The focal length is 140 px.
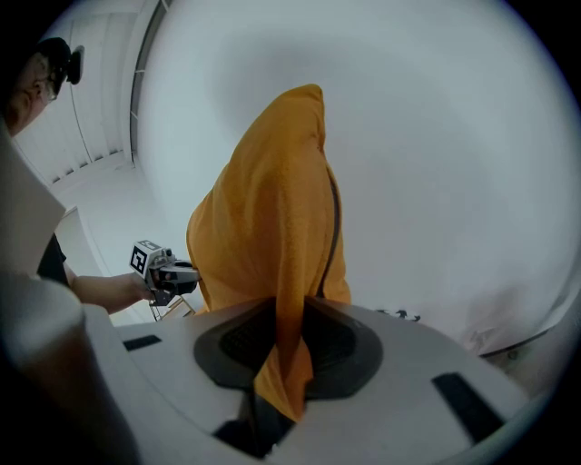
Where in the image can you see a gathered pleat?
[288, 313]

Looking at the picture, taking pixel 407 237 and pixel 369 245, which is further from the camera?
pixel 369 245

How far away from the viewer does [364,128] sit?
0.178 meters

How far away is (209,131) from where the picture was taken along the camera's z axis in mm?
345

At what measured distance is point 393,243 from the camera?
9.50 inches

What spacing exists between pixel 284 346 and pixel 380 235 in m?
0.259

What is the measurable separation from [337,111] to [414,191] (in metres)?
0.189

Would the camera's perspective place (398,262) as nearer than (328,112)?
No

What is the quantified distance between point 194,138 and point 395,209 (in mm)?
659

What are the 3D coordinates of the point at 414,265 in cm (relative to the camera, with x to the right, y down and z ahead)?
(26.6, 7.4, 23.3)

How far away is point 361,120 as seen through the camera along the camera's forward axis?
0.568ft

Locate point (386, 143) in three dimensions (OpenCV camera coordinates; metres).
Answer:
(0.153, -0.141, 0.173)

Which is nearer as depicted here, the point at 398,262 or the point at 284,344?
the point at 284,344

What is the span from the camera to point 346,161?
220mm

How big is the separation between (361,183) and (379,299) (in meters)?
0.311

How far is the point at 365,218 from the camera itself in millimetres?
251

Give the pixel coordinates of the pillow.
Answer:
(272, 209)

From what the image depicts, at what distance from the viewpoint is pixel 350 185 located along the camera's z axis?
9.35 inches

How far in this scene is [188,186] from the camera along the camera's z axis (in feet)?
1.899
